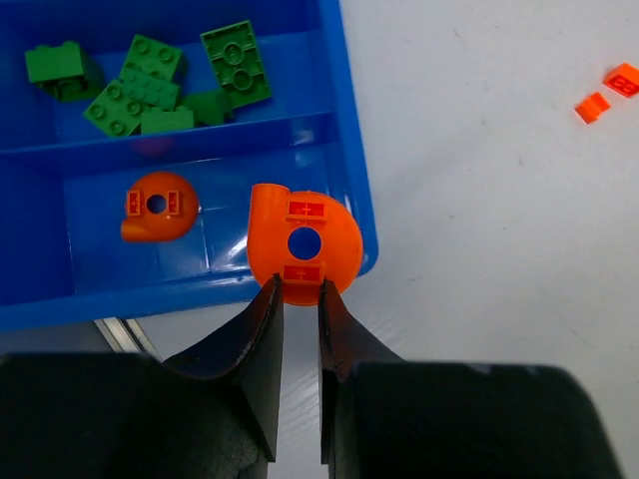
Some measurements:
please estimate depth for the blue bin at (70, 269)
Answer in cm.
25.5
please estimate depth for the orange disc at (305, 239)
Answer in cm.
15.3
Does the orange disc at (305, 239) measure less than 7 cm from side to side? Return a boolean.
true
